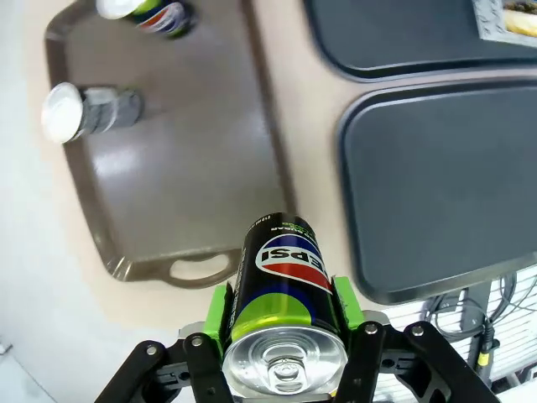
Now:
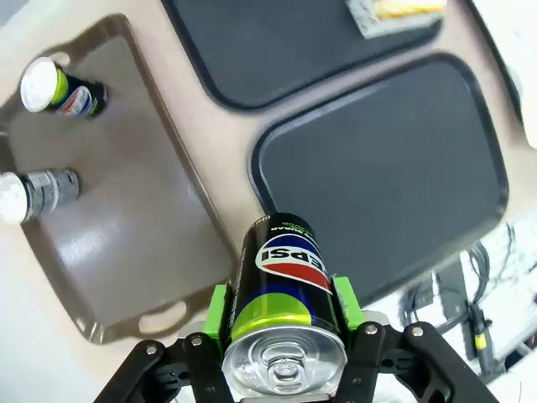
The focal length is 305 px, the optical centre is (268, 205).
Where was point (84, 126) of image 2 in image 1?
[161, 46]
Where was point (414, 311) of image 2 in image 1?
[436, 314]
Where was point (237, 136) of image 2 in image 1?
[331, 96]
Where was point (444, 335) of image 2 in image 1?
[451, 342]
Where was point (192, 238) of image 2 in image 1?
[255, 192]
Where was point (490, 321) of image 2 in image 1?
[498, 342]
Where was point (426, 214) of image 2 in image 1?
[488, 228]
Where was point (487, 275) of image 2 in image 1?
[510, 299]
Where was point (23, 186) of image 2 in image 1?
[81, 102]
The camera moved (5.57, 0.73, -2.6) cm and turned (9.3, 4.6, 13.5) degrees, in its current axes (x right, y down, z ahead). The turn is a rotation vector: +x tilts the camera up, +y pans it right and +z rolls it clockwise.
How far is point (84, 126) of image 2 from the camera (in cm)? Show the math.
In image 1: (161, 46)
Lens distortion: too large to triangulate
Depth: about 33.9 cm
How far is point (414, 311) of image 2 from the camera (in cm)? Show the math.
In image 1: (436, 314)
Lens distortion: too large to triangulate
Depth: about 55.3 cm
